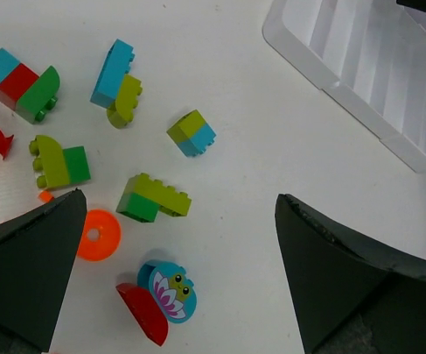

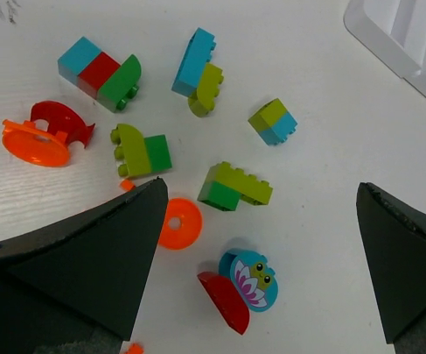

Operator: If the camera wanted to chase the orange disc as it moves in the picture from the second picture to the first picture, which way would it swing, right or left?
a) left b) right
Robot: a
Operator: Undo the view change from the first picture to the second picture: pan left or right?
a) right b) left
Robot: a
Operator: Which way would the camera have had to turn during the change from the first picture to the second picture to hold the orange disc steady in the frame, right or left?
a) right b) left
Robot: a
